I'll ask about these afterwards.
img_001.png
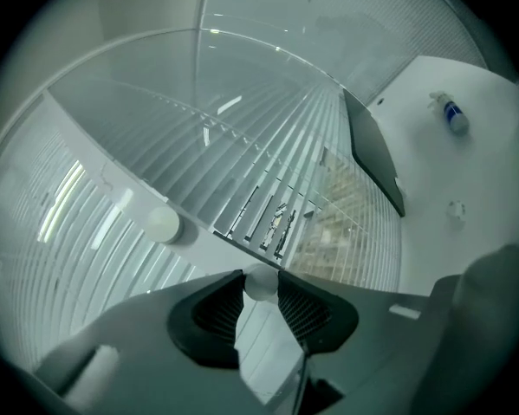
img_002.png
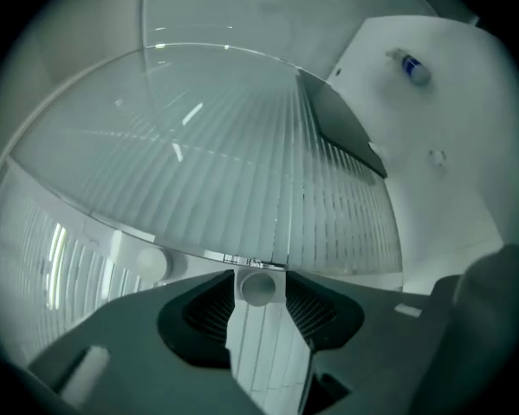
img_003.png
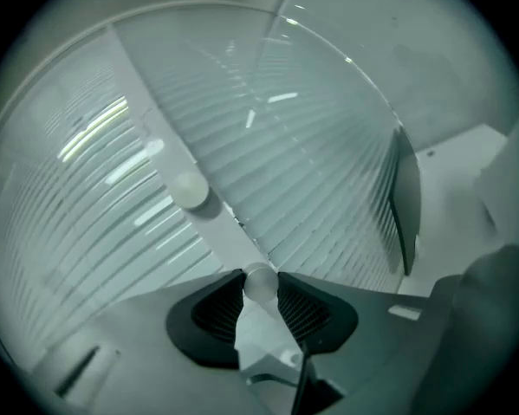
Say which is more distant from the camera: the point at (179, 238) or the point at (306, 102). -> The point at (306, 102)
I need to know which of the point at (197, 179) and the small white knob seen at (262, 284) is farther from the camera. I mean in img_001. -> The point at (197, 179)
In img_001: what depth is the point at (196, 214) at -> Approx. 13.4 cm
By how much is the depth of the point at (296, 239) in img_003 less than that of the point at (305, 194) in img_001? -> 3.8 cm
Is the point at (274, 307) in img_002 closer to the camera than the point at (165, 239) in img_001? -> No
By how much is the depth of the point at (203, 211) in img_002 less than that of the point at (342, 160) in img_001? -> 10.3 cm
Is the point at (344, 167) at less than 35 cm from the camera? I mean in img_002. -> Yes
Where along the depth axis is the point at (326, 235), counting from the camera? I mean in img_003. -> Approx. 16.9 cm
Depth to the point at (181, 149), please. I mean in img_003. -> Approx. 11.2 cm
